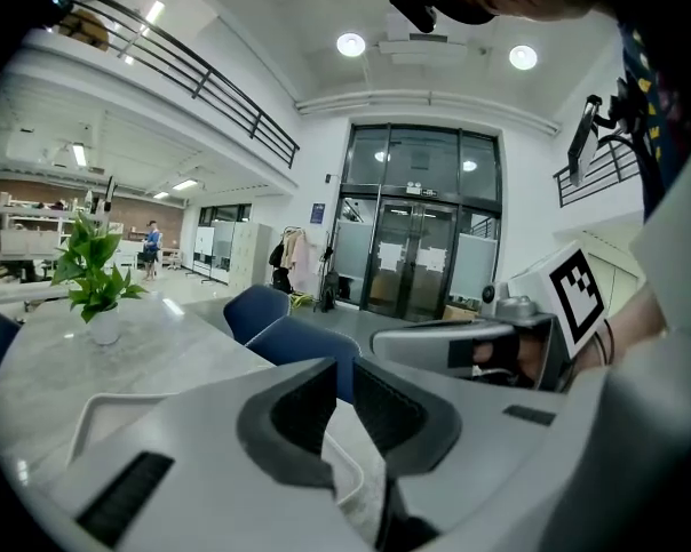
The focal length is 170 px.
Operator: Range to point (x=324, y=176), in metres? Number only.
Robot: 3.612
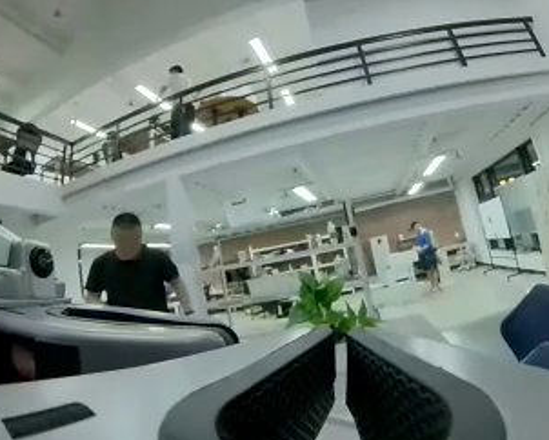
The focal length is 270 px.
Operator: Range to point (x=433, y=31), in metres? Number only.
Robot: 2.773
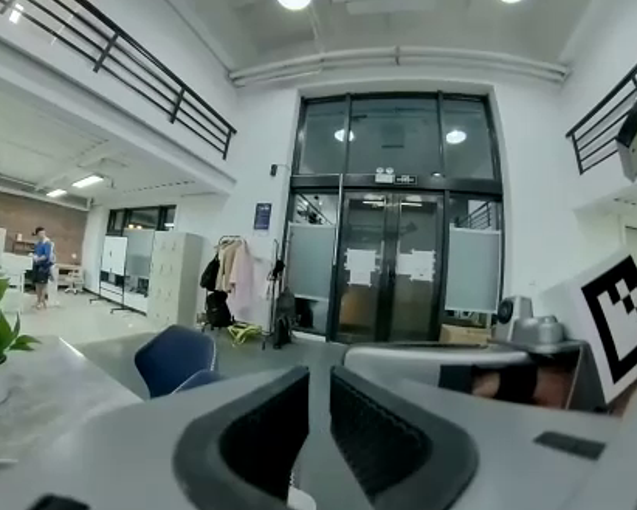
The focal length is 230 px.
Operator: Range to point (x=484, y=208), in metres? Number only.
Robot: 3.289
